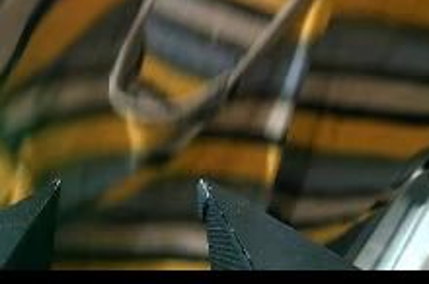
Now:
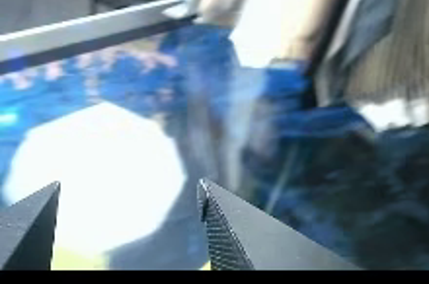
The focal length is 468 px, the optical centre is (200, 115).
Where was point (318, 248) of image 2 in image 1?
on the gripper
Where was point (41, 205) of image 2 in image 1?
on the gripper
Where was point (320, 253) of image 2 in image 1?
on the gripper
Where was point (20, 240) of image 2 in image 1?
on the gripper
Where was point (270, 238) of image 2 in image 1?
on the gripper
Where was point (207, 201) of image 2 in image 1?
on the gripper
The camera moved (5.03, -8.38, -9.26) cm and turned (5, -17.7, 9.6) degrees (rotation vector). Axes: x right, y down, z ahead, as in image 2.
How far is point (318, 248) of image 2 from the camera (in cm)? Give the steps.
Same point in image 1: it moves with the camera, so can't triangulate
Estimated depth ≈ 11.1 cm
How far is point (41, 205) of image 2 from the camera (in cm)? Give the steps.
Same point in image 1: it moves with the camera, so can't triangulate
Estimated depth ≈ 13.6 cm
